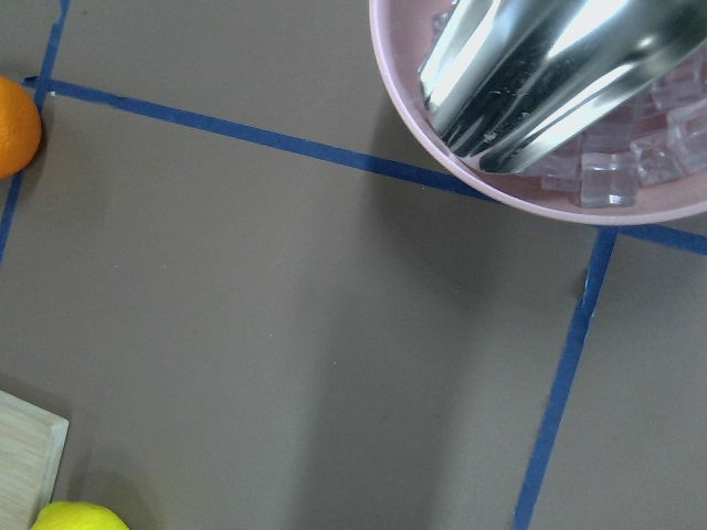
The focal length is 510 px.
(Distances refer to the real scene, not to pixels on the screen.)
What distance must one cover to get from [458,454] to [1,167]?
359 mm

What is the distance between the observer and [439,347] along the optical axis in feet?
1.031

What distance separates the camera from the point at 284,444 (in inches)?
13.19

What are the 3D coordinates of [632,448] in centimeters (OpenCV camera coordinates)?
(15.8, 10.6, 29.0)

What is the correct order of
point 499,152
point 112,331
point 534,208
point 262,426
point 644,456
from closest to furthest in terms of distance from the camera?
point 534,208 < point 499,152 < point 644,456 < point 262,426 < point 112,331

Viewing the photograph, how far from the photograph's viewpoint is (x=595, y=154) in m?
0.251

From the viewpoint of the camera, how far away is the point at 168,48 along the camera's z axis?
357 mm

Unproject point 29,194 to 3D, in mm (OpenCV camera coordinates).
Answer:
(-243, -51, 381)

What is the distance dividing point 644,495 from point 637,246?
0.463 ft

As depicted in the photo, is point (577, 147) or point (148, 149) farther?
point (148, 149)

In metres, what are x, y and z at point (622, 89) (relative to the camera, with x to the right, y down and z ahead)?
(0.115, -0.075, 0.219)

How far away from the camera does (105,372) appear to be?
0.364 metres

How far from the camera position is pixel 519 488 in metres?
0.303

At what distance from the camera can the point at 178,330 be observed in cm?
35.3

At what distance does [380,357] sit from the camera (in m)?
0.322

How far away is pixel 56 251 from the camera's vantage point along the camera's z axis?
375 millimetres

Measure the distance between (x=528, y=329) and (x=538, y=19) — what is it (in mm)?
168

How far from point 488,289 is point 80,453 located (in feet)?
1.017

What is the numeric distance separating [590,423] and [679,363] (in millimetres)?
59

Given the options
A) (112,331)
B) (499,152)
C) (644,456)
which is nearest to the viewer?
(499,152)

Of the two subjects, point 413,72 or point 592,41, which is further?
point 413,72

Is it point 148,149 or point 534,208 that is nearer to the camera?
point 534,208

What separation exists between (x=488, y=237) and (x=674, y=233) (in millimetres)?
101
